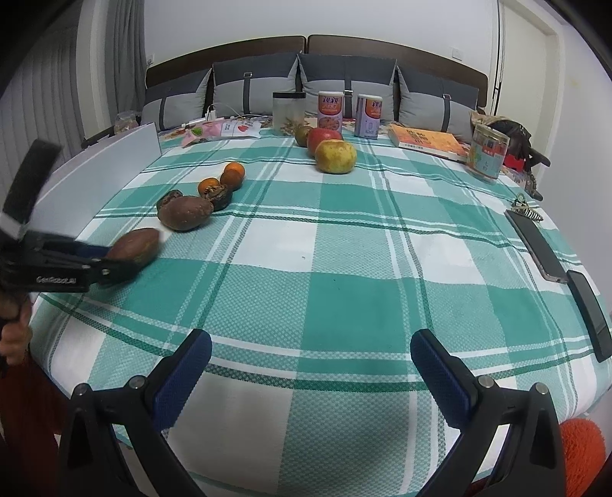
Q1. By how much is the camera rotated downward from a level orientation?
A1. 41 degrees

